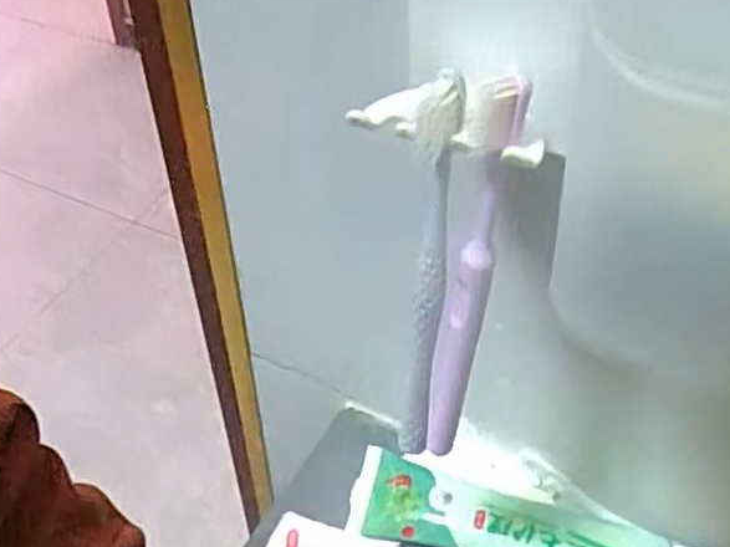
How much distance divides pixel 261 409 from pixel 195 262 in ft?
0.423

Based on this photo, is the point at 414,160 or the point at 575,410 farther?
the point at 575,410

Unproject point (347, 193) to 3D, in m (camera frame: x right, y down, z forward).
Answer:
(-0.010, -0.043, 0.477)

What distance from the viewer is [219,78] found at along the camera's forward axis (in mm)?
444

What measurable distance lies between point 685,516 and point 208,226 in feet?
1.049

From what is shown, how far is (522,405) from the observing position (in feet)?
1.616

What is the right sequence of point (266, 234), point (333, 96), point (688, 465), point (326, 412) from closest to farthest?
point (333, 96) < point (688, 465) < point (266, 234) < point (326, 412)

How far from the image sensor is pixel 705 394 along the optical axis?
44.0cm

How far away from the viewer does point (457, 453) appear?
21.11 inches

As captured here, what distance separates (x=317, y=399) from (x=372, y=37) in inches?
11.99

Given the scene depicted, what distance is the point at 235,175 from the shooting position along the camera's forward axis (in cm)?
49.6

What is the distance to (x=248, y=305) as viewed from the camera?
0.571m

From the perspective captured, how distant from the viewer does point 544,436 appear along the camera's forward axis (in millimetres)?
503

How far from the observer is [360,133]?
43.3 cm

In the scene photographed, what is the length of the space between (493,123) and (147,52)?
258 millimetres

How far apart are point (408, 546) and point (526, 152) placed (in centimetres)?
30.3

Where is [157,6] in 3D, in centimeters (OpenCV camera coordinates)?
(-10.2, -13.0, 42.4)

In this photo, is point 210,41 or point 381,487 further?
point 381,487

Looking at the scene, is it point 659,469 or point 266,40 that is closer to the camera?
point 266,40

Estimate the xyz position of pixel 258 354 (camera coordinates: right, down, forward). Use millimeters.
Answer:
(-74, 56, 595)

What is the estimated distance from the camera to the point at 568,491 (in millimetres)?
517

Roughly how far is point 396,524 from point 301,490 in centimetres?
10.8

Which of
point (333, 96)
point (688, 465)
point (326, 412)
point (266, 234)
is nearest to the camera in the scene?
point (333, 96)
